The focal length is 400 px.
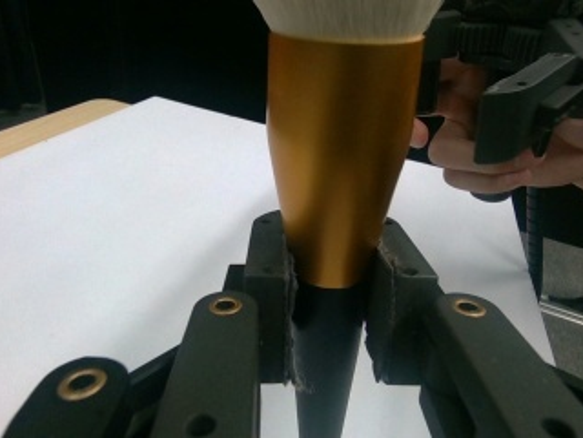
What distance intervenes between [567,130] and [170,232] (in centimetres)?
28.3

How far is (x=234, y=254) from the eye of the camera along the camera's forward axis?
0.31 meters

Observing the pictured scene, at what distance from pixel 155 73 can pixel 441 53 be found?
1319mm

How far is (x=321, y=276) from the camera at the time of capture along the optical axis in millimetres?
86

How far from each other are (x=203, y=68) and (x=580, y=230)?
131.2cm

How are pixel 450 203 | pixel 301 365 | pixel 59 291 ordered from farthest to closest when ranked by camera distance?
pixel 450 203 > pixel 59 291 > pixel 301 365

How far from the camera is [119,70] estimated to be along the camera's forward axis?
1.35 m

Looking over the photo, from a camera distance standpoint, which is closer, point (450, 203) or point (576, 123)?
point (576, 123)

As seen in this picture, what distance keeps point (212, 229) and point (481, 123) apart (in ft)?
0.83

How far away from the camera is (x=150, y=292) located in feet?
0.88

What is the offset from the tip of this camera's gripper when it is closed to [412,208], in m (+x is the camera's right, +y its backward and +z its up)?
(0.116, -0.295, 0.018)

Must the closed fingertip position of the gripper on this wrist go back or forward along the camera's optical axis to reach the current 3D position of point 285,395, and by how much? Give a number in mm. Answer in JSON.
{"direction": "forward", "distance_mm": 106}

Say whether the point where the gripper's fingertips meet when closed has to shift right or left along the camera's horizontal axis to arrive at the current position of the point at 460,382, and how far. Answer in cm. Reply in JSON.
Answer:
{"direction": "right", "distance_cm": 1.7}

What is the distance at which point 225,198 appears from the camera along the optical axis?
379mm

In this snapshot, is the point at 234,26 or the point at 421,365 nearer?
the point at 421,365

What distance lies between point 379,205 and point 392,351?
0.095 ft

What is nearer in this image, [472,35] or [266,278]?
[266,278]

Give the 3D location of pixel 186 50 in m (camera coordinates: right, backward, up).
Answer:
(-0.329, -1.233, 0.528)

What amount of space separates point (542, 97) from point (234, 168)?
0.34 meters

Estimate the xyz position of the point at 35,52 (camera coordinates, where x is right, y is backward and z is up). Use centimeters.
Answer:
(-87.8, -133.8, 57.2)

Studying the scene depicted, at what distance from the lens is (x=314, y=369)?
0.10 meters

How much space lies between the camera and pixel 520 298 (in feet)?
1.03

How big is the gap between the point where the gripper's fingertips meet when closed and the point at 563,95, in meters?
0.09

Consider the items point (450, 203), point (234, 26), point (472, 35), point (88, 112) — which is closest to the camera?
point (472, 35)

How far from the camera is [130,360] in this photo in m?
0.22

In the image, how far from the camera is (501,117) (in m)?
0.12

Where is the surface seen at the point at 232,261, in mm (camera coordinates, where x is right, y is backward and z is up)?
(-46, -305, -33)
